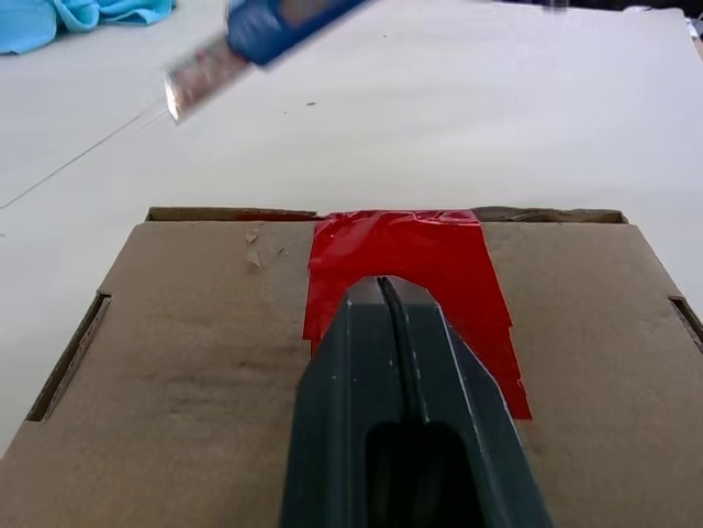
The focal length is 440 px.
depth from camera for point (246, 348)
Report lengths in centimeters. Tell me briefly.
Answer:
The distance from the camera to point (246, 348) is 9.8 centimeters.
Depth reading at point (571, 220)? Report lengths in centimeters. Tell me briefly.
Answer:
The range from the camera to point (571, 220) is 13.0 centimeters.
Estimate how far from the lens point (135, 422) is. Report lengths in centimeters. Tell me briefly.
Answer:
The range from the camera to point (135, 422) is 8.7 centimeters.
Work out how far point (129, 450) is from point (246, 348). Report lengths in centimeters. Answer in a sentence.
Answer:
A string stretched from point (129, 450) to point (246, 348) would measure 3.0 centimeters.
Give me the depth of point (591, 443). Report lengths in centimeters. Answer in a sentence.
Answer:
Seen from the camera, point (591, 443) lies at a depth of 8.2 centimeters.
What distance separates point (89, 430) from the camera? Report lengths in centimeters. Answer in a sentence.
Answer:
Seen from the camera, point (89, 430) lies at a depth of 8.5 centimeters.
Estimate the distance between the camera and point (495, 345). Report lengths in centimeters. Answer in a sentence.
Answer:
The distance between the camera and point (495, 345) comes out to 9.5 centimeters.
